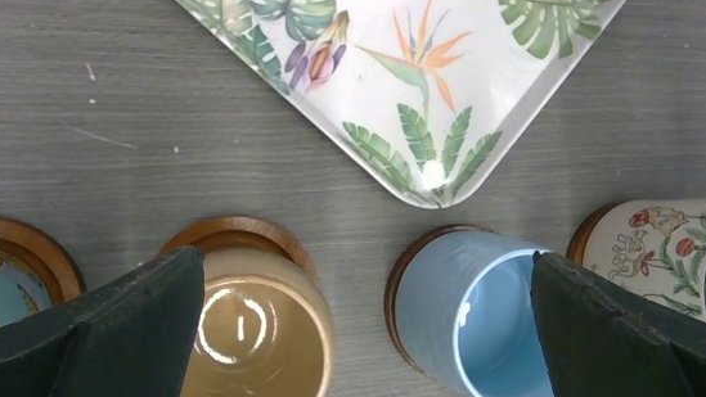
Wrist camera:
Query: lateral delta fingertips to the light blue ribbed mug @ (x=457, y=301)
I need it in inches. No need to be exact. Leave out the unit. Count right as positive.
Result: +2
Query: Under 3 inches from my fingertips to the tan ceramic mug @ (x=260, y=368)? Answer yes or no.
Result: no
